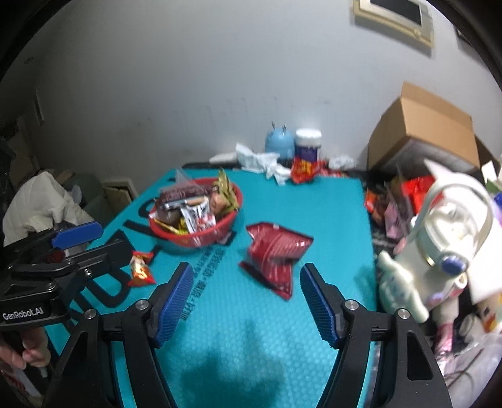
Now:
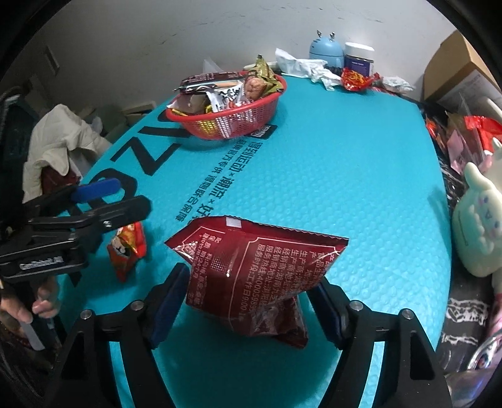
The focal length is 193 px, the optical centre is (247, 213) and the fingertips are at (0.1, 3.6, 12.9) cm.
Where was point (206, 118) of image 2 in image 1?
[182, 236]
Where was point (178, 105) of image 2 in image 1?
[158, 217]
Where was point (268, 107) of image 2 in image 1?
[228, 223]
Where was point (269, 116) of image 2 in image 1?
[230, 224]
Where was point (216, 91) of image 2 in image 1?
[188, 208]
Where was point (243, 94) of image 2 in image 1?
[209, 210]
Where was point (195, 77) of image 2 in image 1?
[171, 195]
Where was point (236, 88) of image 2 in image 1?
[203, 205]
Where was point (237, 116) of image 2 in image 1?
[205, 234]
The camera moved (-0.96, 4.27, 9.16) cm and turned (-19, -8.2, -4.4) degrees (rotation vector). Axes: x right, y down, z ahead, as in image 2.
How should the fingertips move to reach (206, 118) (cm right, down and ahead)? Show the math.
In image 1: (182, 236)
Lens distortion: too large to triangulate
Estimated depth ≈ 19.3 cm
Right of the camera ≈ -4.6 cm
Down from the camera ≈ -10.7 cm
From the fingertips = (right, down, depth) - fingertips = (-4.6, -10.7, 19.3) - (0.1, 3.6, 12.9) = (-4.7, -14.3, 6.4) cm
Between the fingers? no
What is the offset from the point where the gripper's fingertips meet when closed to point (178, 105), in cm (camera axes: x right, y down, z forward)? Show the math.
In image 1: (158, 217)
Lens distortion: too large to triangulate
Estimated depth ≈ 23.7 cm
Right of the camera ≈ -10.1 cm
Down from the camera ≈ -15.8 cm
From the fingertips = (right, down, depth) - fingertips = (-10.1, -15.8, 23.7) - (0.1, 3.6, 12.9) = (-10.2, -19.4, 10.8) cm
Between the fingers? no
